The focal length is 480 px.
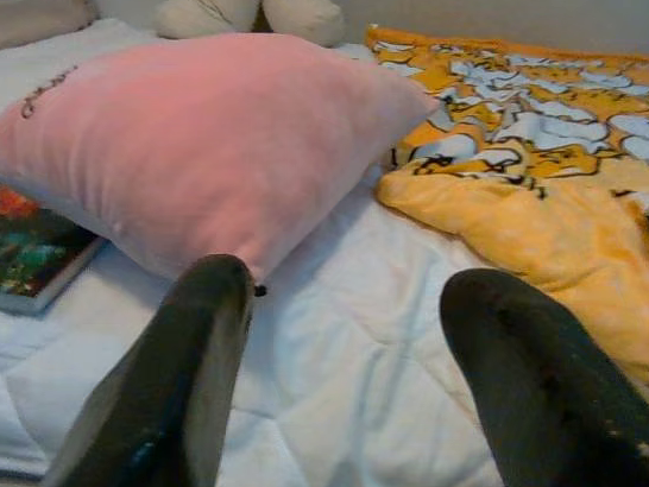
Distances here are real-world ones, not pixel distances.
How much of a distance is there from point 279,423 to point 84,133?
0.228m

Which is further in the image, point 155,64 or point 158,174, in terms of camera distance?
point 155,64

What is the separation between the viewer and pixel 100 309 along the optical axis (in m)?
0.342

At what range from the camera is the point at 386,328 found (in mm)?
350

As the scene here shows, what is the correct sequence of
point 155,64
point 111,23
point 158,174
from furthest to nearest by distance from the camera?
point 111,23, point 155,64, point 158,174

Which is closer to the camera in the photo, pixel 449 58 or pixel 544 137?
pixel 544 137

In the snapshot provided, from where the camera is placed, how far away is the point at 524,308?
0.262 ft

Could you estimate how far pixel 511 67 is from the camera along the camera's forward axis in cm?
107.2

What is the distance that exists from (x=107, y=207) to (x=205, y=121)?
85 millimetres

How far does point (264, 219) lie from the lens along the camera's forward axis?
0.308m

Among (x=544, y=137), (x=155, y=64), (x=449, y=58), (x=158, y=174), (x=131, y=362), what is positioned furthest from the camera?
(x=449, y=58)

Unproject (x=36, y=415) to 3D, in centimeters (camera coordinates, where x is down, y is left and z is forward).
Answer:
(11.0, 18.4, 30.4)

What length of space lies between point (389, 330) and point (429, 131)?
0.392 m

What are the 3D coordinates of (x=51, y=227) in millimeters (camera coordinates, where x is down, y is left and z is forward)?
(-13, 230, 401)

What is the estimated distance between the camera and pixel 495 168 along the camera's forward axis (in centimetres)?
53.6

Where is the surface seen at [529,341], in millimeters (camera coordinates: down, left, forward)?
(15, -30, 73)

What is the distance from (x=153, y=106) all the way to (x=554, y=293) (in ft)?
1.031

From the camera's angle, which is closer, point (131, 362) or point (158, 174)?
point (131, 362)

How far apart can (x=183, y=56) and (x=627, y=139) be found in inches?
24.90

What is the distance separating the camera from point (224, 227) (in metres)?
0.291

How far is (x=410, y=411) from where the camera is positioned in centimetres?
31.5

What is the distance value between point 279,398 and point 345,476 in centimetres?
6.1

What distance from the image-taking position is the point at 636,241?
39.6cm
